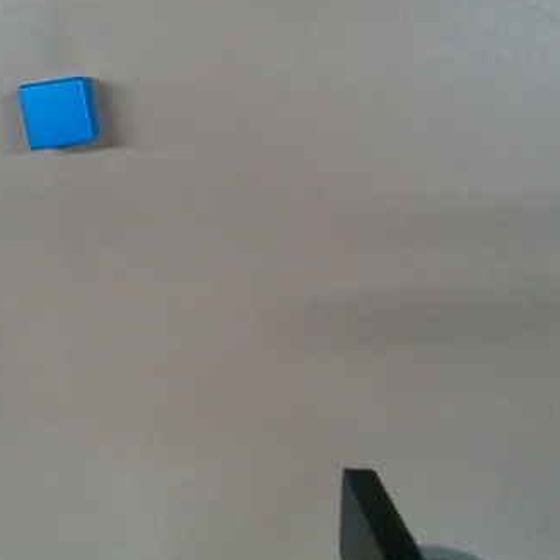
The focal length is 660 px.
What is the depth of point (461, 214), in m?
0.574
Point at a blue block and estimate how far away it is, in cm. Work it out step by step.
Position in the image: (60, 108)
Edge pixels: (24, 118), (95, 108)
Size in the image = √((95 − 24)² + (118 − 108)²) = 72 px
Physical size ≈ 5.4 cm
Distance from the camera = focal length × physical size / size in the image = 660 × 5.4 / 72 = 49.5 cm
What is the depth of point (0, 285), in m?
0.585
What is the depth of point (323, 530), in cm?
65.0
